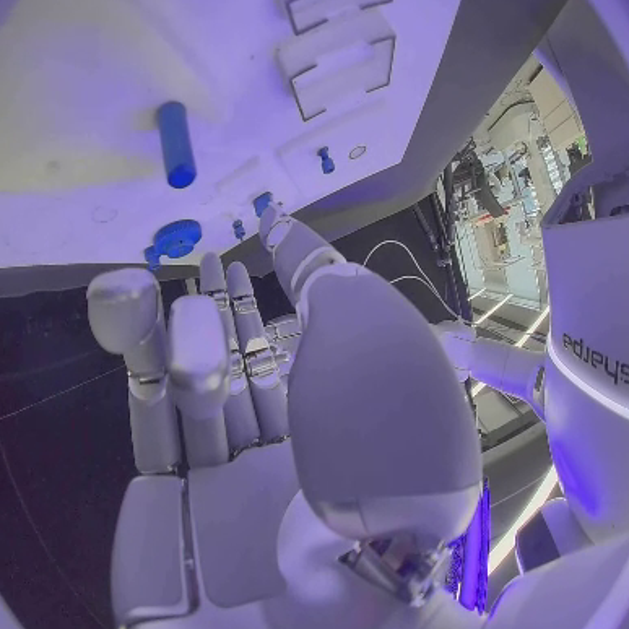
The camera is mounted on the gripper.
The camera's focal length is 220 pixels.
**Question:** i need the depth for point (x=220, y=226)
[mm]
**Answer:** 280mm.

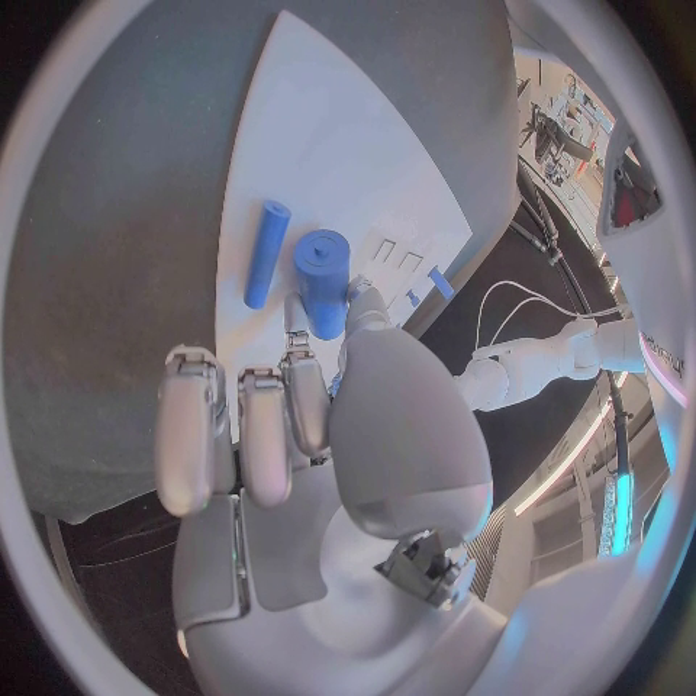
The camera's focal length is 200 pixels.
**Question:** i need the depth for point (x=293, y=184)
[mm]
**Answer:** 85mm.

